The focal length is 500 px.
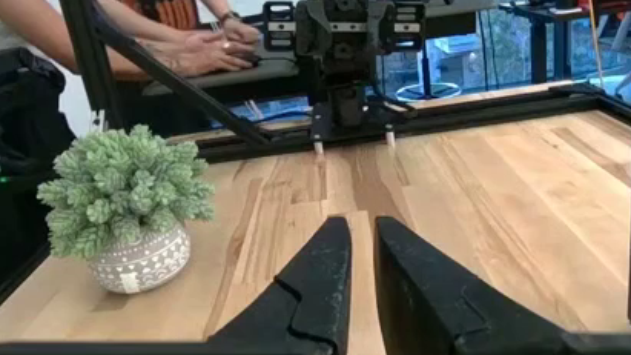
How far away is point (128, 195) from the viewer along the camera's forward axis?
414mm

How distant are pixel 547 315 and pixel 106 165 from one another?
36.2cm

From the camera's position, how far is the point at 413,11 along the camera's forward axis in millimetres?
561

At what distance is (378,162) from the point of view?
26.60 inches

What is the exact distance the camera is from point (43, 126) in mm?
836

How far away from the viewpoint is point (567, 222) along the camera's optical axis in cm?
46.4

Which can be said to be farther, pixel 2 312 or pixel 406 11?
pixel 406 11

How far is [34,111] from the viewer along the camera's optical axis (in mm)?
830

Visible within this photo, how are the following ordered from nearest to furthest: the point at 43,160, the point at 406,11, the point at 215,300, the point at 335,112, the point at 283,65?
1. the point at 215,300
2. the point at 406,11
3. the point at 335,112
4. the point at 43,160
5. the point at 283,65

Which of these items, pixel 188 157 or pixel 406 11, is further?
pixel 406 11

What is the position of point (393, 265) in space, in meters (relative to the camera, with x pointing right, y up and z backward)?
(0.013, -0.015, -0.085)

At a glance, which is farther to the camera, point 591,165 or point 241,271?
point 591,165

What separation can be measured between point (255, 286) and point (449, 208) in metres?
0.219

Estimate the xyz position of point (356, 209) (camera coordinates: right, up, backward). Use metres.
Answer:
(0.046, -0.035, -0.555)

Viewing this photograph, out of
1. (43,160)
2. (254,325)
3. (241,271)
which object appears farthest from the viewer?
(43,160)

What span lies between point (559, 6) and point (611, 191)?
6.822 feet

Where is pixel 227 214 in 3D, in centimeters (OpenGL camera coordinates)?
(-10.3, -4.3, -59.2)

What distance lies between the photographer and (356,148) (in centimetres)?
73.3

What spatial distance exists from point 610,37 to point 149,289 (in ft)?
11.832

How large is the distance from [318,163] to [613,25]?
3292 millimetres

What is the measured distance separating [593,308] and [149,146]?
0.373m

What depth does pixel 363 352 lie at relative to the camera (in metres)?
0.352

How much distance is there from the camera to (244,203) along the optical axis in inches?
24.14
